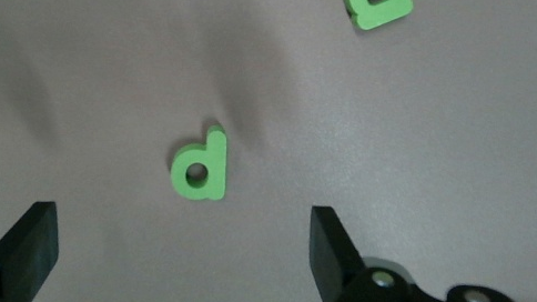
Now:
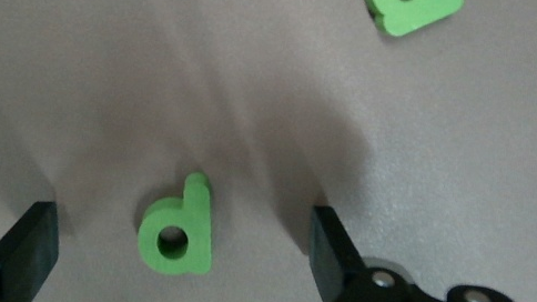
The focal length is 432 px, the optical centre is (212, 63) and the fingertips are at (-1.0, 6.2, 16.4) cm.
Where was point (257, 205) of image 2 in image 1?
[261, 151]
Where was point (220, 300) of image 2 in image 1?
[229, 221]
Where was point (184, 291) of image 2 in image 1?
[202, 214]
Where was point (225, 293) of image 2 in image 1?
[234, 217]
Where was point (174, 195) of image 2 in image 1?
[199, 142]
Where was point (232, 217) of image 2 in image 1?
[242, 158]
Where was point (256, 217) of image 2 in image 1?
[260, 159]
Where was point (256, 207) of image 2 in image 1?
[260, 151]
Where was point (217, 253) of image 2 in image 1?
[230, 184]
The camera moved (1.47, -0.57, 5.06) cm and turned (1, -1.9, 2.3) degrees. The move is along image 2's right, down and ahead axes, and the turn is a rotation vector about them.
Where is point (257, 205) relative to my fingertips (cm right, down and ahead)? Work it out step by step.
Same point in image 1: (261, 151)
Lens distortion: small
Without the rotation = (261, 151) rotated by (-1, 1.9, -2.3) degrees = (279, 157)
Disparity in y = 157 - 205 = -48 px
Pixels from centre = 157 - 63 = 94 px
Depth = (focal length * move down - pixels from centre * move ahead) / disparity = (432 * (-0.57) - 94 * 5.06) / (-48) = (-246.24 - 475.64) / (-48) = -721.88 / (-48) = 15.0 cm
Right of the camera = (x - centre x) * depth / focal length = (257 - 212) * 15.0 / 432 = 1.6 cm
Down from the camera = (y - centre y) * depth / focal length = (205 - 63) * 15.0 / 432 = 4.9 cm
From the fingertips = (right, down, depth) - fingertips = (1.6, 4.9, 15.0) - (-1.0, 6.2, 16.4) = (2.6, -1.3, -1.4) cm
Between the fingers? maybe
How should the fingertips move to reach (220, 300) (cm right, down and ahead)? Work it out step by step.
Same point in image 1: (229, 221)
Lens distortion: small
Without the rotation = (229, 221) rotated by (-1, 1.9, -2.3) degrees = (250, 229)
Disparity in y = 229 - 300 = -71 px
Pixels from centre = 229 - 63 = 166 px
Depth = (focal length * move down - pixels from centre * move ahead) / disparity = (432 * (-0.57) - 166 * 5.06) / (-71) = (-246.24 - 839.96) / (-71) = -1086.2 / (-71) = 15.3 cm
Right of the camera = (x - centre x) * depth / focal length = (220 - 212) * 15.3 / 432 = 0.3 cm
Down from the camera = (y - centre y) * depth / focal length = (300 - 63) * 15.3 / 432 = 8.4 cm
From the fingertips = (right, down, depth) - fingertips = (0.3, 8.4, 15.3) - (-1.0, 6.2, 16.4) = (1.3, 2.2, -1.1) cm
Between the fingers? no
